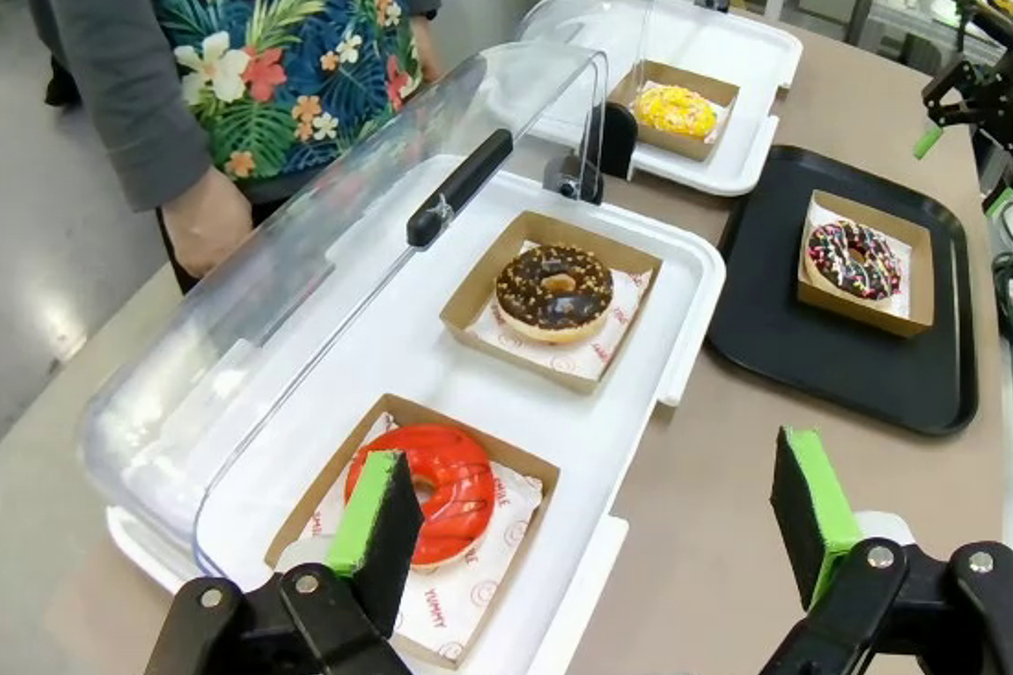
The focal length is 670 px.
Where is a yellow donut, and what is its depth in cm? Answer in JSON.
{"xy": [673, 109], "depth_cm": 72.6}
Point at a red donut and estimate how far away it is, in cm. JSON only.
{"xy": [443, 457], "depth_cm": 39.3}
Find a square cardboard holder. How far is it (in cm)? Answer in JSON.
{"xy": [820, 293], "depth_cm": 54.4}
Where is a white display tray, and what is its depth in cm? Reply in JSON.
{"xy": [743, 52], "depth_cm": 92.1}
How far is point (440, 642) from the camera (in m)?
0.342
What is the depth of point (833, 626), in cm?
7.8
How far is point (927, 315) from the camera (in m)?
0.544
